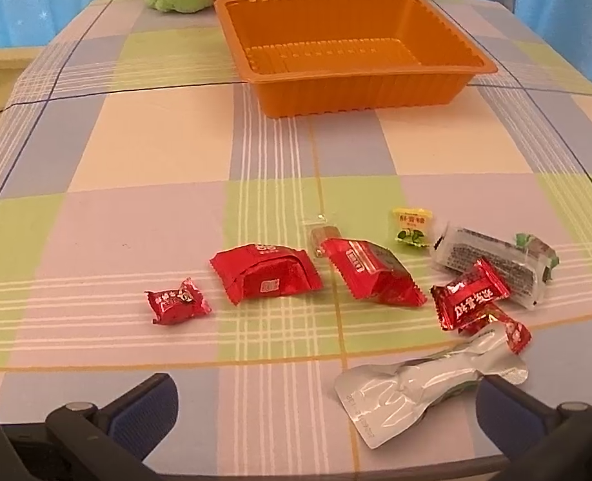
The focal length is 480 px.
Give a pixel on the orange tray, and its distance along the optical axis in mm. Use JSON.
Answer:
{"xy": [350, 44], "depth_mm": 593}

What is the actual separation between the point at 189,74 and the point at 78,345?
36.4 centimetres

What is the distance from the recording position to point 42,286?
0.32 metres

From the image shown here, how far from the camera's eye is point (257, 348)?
0.974 ft

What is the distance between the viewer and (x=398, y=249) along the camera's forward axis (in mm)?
359

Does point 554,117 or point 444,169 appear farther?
point 554,117

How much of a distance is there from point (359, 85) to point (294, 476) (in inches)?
14.06

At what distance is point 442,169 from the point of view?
431 millimetres

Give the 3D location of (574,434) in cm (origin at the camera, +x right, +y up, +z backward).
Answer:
(5.2, -3.7, -7.5)

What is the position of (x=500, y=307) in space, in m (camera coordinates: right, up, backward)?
(0.148, -0.048, -0.324)

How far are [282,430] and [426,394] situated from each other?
85mm

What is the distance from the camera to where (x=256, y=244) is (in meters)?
0.36

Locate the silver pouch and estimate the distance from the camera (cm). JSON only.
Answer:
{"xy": [431, 386], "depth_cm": 26.0}

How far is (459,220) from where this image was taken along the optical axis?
15.19 inches

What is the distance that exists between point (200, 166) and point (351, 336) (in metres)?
0.21

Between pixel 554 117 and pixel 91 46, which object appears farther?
pixel 91 46

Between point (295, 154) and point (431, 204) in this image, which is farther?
point (295, 154)

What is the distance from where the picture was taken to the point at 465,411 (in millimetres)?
268

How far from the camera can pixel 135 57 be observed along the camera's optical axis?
569 millimetres
